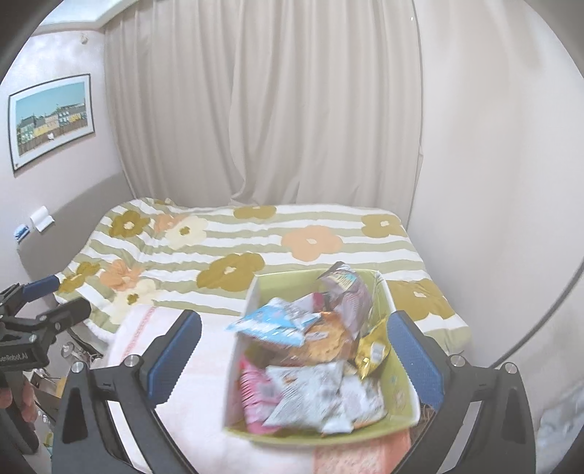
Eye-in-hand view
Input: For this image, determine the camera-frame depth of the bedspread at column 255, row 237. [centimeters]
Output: 112.7
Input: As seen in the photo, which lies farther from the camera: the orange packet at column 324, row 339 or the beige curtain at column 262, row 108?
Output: beige curtain
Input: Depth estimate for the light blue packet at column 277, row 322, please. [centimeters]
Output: 31.5
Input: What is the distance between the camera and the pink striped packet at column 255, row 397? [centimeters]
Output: 25.4
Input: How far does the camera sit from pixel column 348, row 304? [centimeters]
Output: 33.2
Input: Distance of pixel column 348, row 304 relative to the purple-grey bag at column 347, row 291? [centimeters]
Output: 2.0
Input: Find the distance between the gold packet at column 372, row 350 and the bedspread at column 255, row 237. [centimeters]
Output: 90.6
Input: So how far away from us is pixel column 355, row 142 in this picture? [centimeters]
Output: 123.2
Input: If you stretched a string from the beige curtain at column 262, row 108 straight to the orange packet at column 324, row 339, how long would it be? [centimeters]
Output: 125.0
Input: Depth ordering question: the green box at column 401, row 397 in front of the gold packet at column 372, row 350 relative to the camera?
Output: Yes
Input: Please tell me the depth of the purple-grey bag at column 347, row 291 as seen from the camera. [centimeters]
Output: 33.5
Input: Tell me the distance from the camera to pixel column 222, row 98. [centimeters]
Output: 111.3
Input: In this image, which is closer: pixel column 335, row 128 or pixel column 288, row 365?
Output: pixel column 288, row 365
